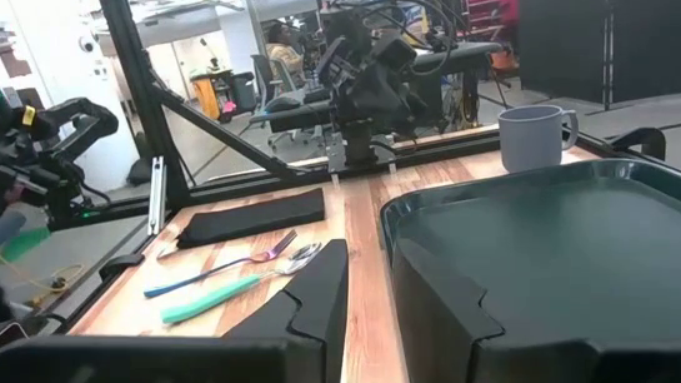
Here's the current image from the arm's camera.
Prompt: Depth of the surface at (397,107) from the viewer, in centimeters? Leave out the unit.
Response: 53.9

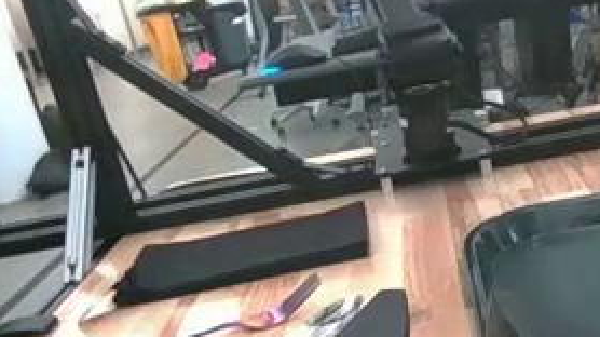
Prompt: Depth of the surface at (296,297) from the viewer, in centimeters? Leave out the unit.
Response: 55.5

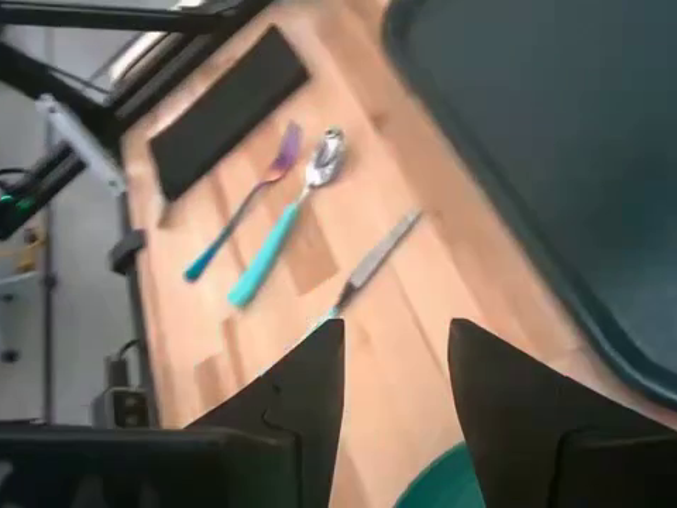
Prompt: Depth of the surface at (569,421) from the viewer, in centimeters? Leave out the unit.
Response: 6.0

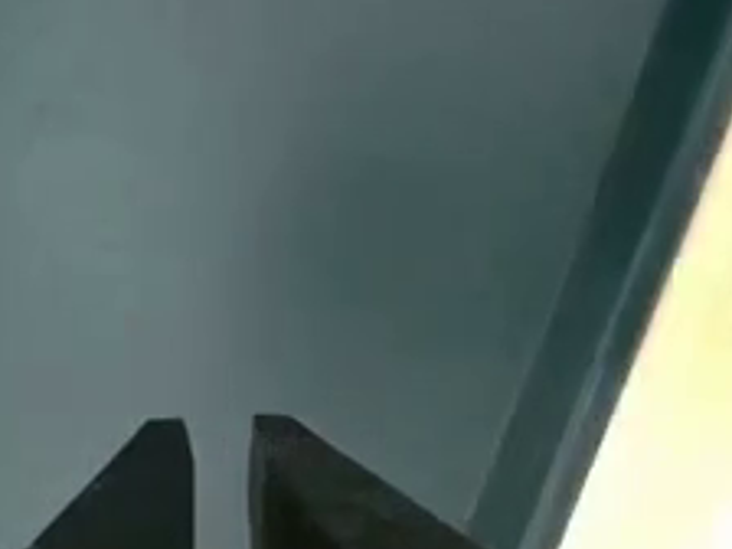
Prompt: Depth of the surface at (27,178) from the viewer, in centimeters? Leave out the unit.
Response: 31.3

